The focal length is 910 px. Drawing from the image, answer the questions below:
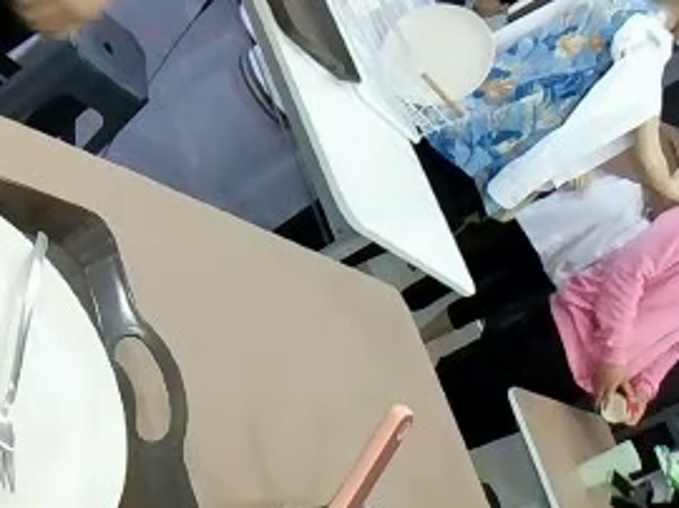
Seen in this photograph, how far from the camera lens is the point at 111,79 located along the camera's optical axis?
1.92 meters

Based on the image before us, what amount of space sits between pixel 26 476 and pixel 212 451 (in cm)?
22.5

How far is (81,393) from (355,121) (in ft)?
3.76

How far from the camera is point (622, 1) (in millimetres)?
2250

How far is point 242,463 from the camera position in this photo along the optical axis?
73.7 centimetres

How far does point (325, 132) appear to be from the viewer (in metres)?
1.45

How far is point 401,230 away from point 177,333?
2.787 ft

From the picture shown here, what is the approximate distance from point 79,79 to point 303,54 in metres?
0.60

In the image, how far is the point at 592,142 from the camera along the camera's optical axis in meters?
2.16

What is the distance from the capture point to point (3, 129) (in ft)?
2.24

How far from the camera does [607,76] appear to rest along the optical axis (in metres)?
2.12

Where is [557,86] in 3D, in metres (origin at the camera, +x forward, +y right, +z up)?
(2.199, 0.535, 0.420)

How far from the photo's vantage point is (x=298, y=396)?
887 millimetres

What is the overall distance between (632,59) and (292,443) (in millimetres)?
1624

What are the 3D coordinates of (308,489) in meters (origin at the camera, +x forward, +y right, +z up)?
(0.812, -0.029, -0.214)

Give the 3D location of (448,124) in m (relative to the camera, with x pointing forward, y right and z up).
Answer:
(2.257, 0.271, 0.325)

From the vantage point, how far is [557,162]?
86.74 inches

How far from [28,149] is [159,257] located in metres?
0.16
